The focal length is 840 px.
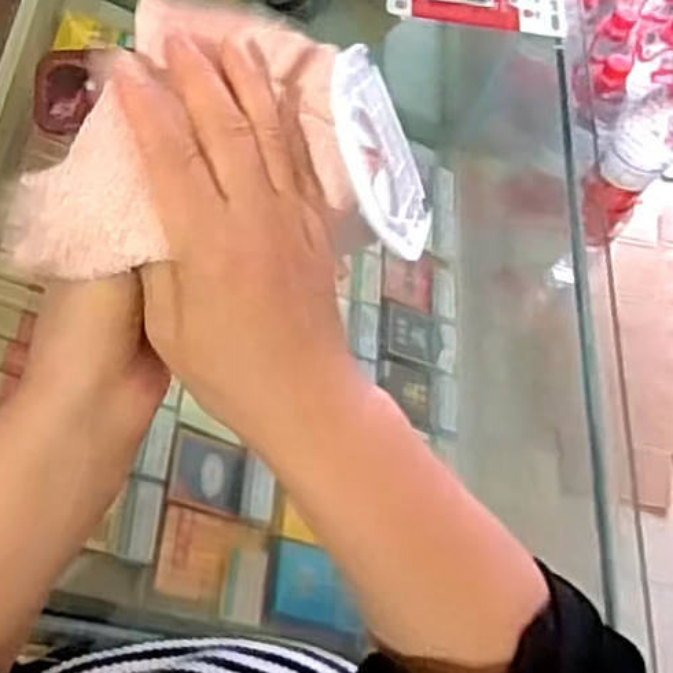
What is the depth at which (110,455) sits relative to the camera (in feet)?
1.221

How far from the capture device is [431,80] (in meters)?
1.122

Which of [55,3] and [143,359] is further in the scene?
[55,3]

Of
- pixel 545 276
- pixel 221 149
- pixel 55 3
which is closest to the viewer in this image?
pixel 221 149

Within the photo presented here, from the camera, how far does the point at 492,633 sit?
0.370 m

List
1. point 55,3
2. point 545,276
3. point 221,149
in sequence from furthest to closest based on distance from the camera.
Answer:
point 545,276
point 55,3
point 221,149

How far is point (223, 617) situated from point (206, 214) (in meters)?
0.476

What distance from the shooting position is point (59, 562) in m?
0.369

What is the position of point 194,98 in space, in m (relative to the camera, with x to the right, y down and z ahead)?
(-0.061, -0.102, 0.345)

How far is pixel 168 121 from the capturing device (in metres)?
0.333

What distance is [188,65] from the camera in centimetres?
34.6

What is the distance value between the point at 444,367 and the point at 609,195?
1.578 feet

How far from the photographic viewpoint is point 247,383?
0.354 metres

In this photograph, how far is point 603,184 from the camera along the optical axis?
1248mm

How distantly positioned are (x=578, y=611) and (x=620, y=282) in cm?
159.4

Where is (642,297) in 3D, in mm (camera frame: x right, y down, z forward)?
(628, -102, 1913)

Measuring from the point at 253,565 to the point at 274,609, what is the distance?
0.121ft

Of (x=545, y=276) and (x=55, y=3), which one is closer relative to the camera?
(x=55, y=3)

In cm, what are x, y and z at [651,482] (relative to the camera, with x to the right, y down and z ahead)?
(55.3, 24.1, 172.3)

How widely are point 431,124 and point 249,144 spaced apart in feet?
2.672

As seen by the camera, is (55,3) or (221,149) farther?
(55,3)

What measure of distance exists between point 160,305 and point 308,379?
68 millimetres

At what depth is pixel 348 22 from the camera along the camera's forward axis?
1.007m
